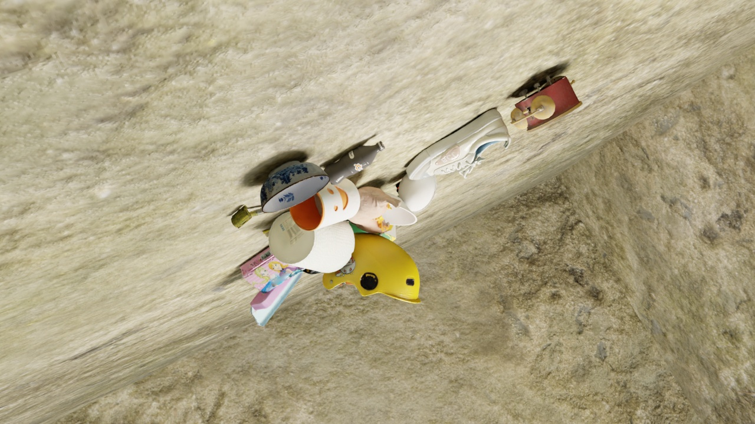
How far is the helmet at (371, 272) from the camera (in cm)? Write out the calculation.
Endpoints: (323, 275), (419, 289)
True size ~ 22.9 cm
Apparent size = sqrt((419 - 323)**2 + (289 - 275)**2) = 97 px
Focal length ~ 540 px
Depth = focal length * true size / apparent size = 540 * 22.9 / 97 = 127.5 cm
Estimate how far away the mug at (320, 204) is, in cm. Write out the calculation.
Endpoints: (291, 216), (359, 195)
True size ~ 12.9 cm
Apparent size = sqrt((359 - 291)**2 + (216 - 195)**2) = 71 px
Depth = focal length * true size / apparent size = 540 * 12.9 / 71 = 98.1 cm
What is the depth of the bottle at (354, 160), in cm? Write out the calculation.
Endpoints: (328, 175), (384, 145)
True size ~ 10.6 cm
Apparent size = sqrt((384 - 328)**2 + (175 - 145)**2) = 64 px
Depth = focal length * true size / apparent size = 540 * 10.6 / 64 = 89.4 cm
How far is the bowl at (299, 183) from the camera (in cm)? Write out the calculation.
Endpoints: (261, 209), (328, 175)
True size ~ 11.3 cm
Apparent size = sqrt((328 - 261)**2 + (209 - 175)**2) = 75 px
Depth = focal length * true size / apparent size = 540 * 11.3 / 75 = 81.4 cm
